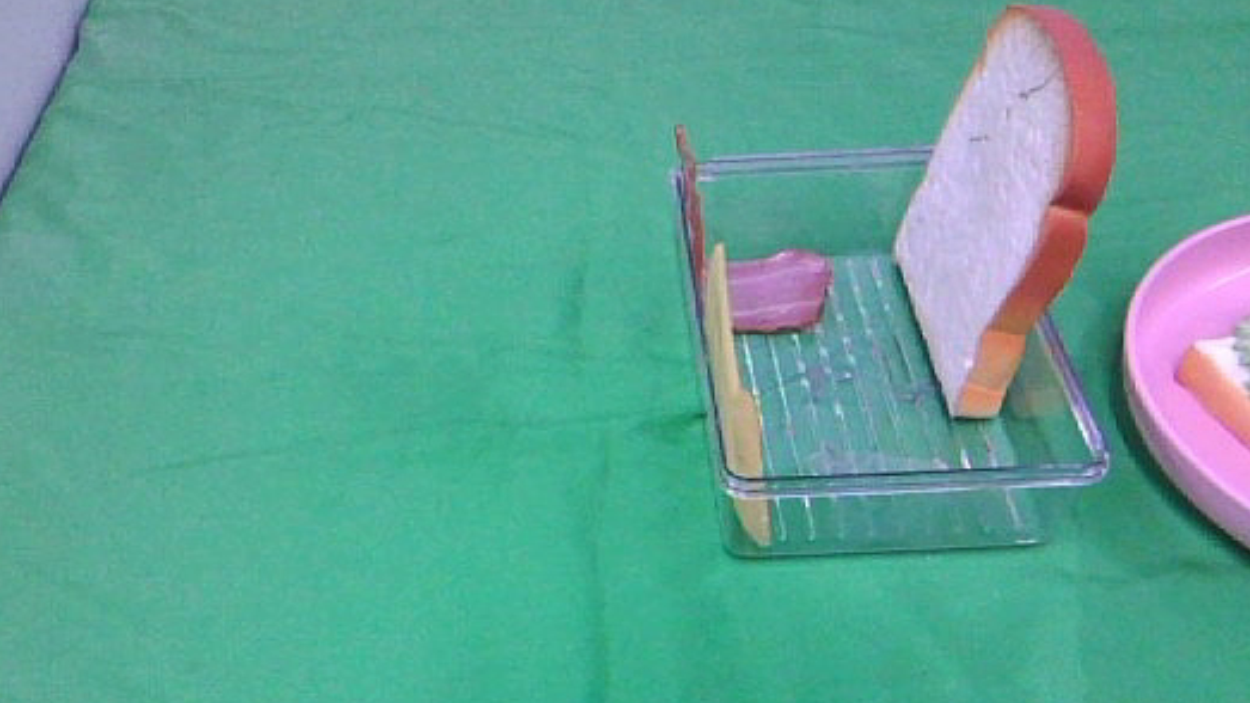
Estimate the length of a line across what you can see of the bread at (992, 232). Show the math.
Physical size ≈ 13.4 cm
Edge pixels: (934, 366), (1082, 29)
Size in pixels = √((1082 − 934)² + (366 − 29)²) = 368 px
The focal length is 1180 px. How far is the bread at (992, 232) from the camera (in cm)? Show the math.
Distance from the camera = focal length × physical size ÷ size in pixels = 1180 × 13.4 ÷ 368 = 43.0 cm
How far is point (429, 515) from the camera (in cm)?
45.6
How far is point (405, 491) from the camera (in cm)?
46.5
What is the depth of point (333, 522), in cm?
45.5
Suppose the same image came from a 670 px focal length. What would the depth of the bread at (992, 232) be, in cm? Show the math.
Distance from the camera = focal length × physical size ÷ size in pixels = 670 × 13.4 ÷ 368 = 24.4 cm
